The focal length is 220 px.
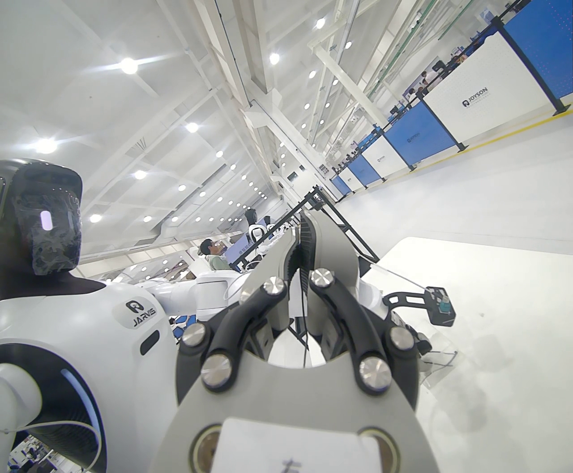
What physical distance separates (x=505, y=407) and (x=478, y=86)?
12.081ft

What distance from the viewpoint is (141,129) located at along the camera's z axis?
10.942ft

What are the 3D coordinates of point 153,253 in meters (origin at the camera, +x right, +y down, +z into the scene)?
(-4.106, 0.765, 6.114)

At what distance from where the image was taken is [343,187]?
663.5 cm

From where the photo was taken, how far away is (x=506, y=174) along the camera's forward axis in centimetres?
205.6

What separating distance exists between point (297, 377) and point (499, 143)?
403.0cm

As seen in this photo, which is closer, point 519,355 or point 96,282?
point 519,355

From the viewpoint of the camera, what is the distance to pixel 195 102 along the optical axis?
371.4 centimetres

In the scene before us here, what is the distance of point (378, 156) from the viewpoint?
5.177m

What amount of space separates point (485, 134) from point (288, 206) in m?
4.639

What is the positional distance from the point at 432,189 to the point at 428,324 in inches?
131.91

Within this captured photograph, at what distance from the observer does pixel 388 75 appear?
5312 millimetres

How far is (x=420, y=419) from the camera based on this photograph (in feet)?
1.121

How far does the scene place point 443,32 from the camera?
384.9 centimetres

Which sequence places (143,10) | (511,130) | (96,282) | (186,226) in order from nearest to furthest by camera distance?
1. (96,282)
2. (143,10)
3. (511,130)
4. (186,226)

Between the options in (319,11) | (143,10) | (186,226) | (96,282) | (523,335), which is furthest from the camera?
(186,226)

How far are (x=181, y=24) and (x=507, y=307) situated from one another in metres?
4.014

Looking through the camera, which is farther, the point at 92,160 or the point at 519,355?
the point at 92,160

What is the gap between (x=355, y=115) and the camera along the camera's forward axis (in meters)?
5.873

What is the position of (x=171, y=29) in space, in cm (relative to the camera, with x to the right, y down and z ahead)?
(-158.3, -255.7, 253.3)

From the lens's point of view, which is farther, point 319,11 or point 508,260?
point 319,11

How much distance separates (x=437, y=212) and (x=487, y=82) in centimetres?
171.3

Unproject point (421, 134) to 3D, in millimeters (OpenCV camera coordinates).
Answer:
(2397, -1732, 3942)
